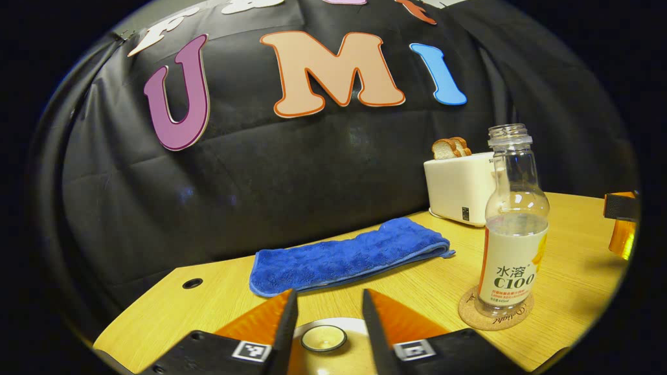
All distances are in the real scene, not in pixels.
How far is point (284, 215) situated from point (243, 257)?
0.172m

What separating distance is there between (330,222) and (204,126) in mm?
390

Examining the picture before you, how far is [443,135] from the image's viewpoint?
52.9 cm

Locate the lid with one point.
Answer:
(330, 355)

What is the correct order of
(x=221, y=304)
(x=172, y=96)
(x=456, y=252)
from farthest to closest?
(x=172, y=96) > (x=456, y=252) > (x=221, y=304)

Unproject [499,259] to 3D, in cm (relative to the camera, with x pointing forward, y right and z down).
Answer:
(11.6, 13.3, 6.0)

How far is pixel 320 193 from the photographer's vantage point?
484 millimetres

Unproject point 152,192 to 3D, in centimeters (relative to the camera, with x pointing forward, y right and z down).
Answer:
(39.6, -48.1, 0.1)

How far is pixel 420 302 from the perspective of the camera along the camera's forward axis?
0.616ft

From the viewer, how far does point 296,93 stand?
0.428 m

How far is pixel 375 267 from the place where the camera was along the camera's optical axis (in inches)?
10.17

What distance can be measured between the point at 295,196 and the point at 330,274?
0.260 metres

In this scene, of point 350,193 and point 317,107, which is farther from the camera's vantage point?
point 350,193

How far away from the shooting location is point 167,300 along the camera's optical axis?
24.3 centimetres

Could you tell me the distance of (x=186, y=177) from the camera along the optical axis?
41.6 cm

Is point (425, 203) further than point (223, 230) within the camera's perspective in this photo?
Yes

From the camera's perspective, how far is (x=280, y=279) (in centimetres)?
26.3

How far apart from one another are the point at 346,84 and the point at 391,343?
0.535 m
